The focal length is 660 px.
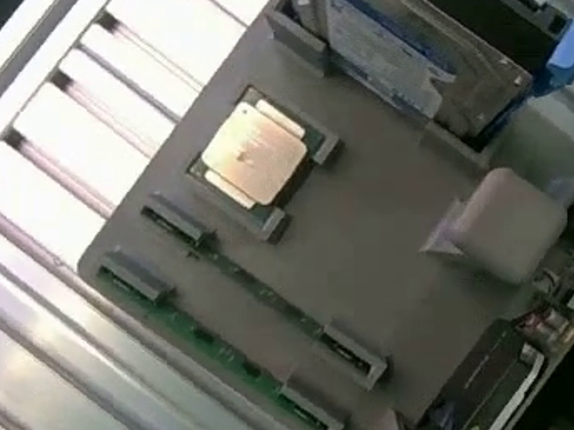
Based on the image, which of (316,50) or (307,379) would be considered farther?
(307,379)

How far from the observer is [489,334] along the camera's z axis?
0.297 meters

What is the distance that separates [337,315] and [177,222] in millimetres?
93

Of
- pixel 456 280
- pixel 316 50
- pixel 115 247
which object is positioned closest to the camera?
pixel 316 50

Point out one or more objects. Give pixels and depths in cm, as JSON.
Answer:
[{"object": "grey post", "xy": [508, 229], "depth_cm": 19.9}, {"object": "processor chip", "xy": [256, 152], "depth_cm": 33.4}]

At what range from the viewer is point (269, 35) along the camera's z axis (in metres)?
0.351

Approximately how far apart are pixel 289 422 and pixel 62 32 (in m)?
0.238

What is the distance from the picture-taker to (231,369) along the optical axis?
12.76 inches

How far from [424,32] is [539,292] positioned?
15.8 cm

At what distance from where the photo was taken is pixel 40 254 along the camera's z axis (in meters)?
0.369

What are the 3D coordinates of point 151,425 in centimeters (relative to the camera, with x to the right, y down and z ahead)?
(-7.1, 11.2, 35.7)

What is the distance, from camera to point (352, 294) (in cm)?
33.9

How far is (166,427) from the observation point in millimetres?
356

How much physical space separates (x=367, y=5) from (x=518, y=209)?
0.289 ft

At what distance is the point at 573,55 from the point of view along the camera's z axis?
17.8 centimetres

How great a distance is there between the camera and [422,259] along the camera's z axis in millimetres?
336

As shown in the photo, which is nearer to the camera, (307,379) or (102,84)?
(307,379)

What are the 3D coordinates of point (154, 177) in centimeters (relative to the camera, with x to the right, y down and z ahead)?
(-6.8, -1.9, 35.5)
